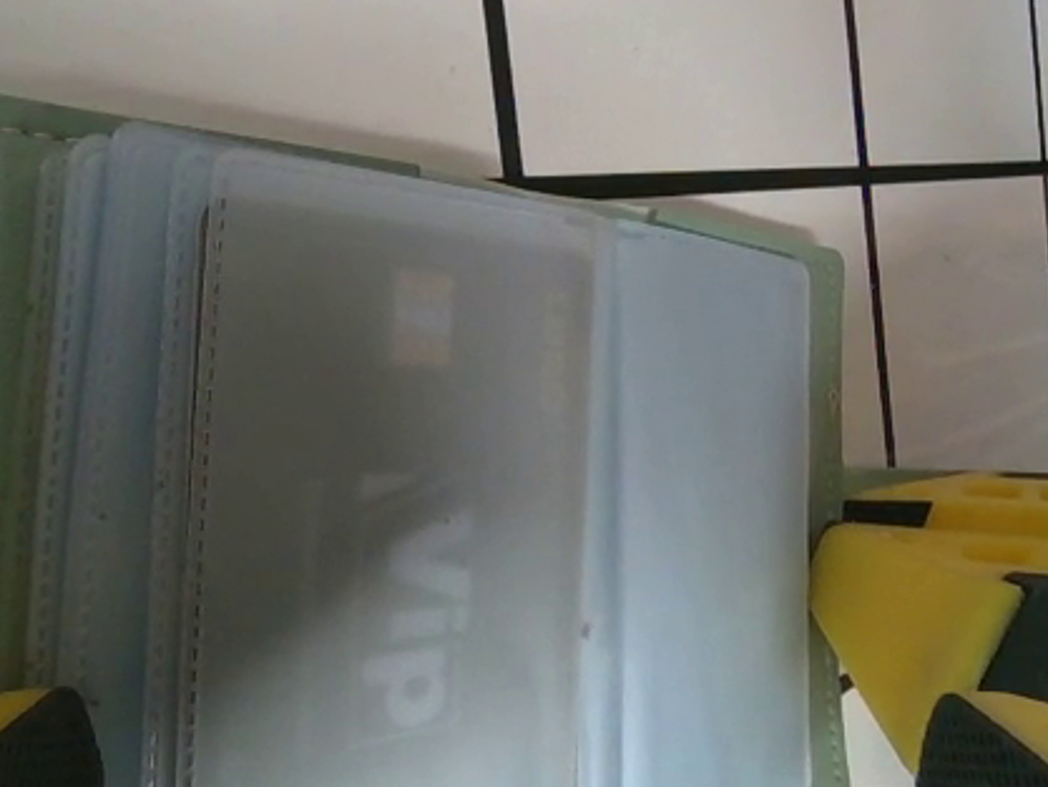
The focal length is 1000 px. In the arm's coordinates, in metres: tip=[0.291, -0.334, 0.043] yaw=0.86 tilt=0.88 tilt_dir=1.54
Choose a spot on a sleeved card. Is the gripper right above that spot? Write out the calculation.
Sleeved card: pixel (388, 572)
Going straight down, the gripper lands at: (354, 686)
Offset right in the picture ≈ 0.004 m
Offset up in the picture ≈ 0.012 m
Picture right, in the arm's axes = (cos(yaw), sin(yaw)) = (cos(0.86), sin(0.86)) = (0.652, 0.758)
Picture up, in the arm's axes = (-sin(yaw), cos(yaw)) = (-0.758, 0.652)
Move = offset right × picture right + offset up × picture up = 0.004 × (0.652, 0.758) + 0.012 × (-0.758, 0.652) = (-0.006, 0.011) m
Target = tip + move = (0.291, -0.334) + (-0.006, 0.011) = (0.285, -0.323) m
Distance to move = √((-0.006)² + 0.011²) = 0.013 m
Lined up (within 0.02 m)? 0.013 < 0.02, so yes
